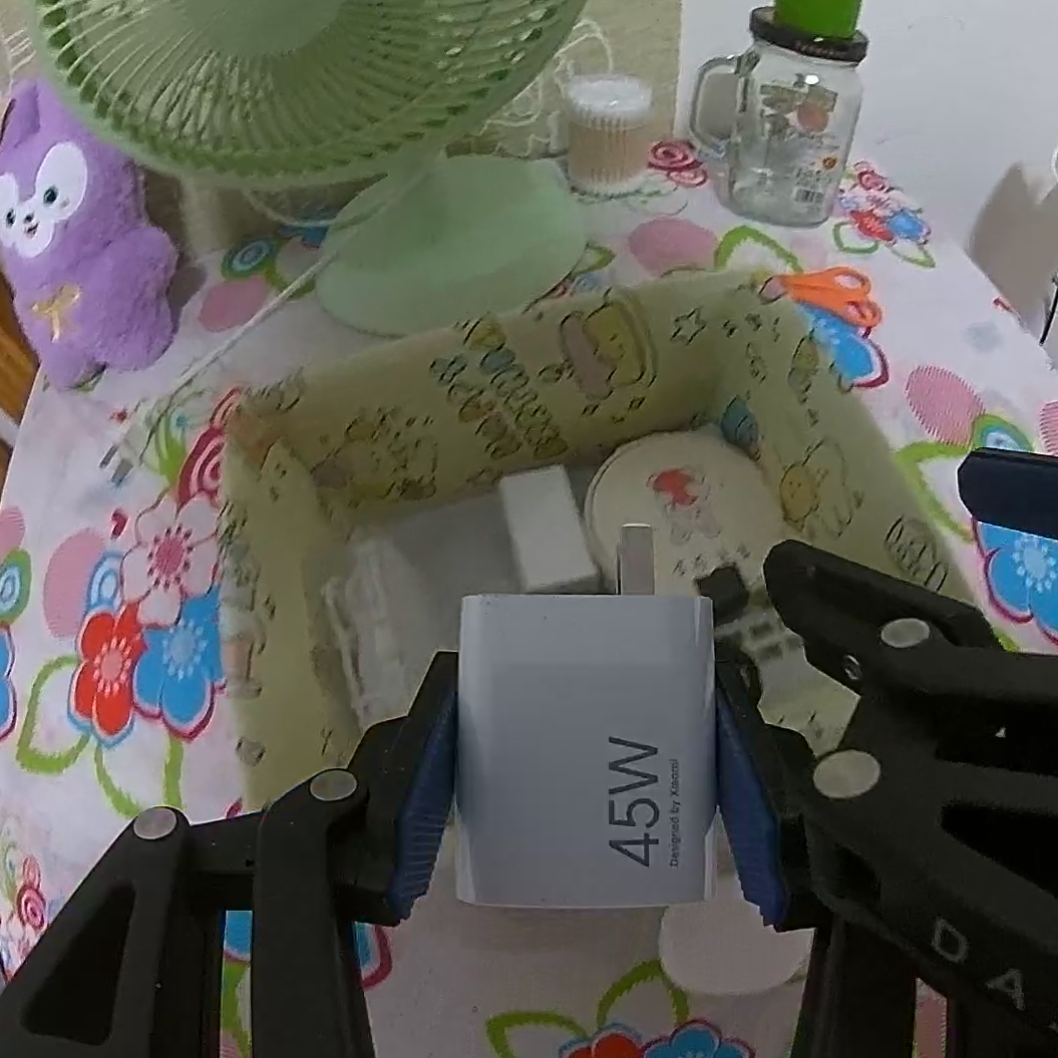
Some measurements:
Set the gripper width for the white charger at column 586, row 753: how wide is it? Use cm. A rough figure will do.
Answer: 4 centimeters
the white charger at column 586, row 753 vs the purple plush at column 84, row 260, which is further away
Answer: the purple plush
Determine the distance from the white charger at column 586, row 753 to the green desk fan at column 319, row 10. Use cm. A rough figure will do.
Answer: 21 centimeters
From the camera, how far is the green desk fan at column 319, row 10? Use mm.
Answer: 130 millimeters
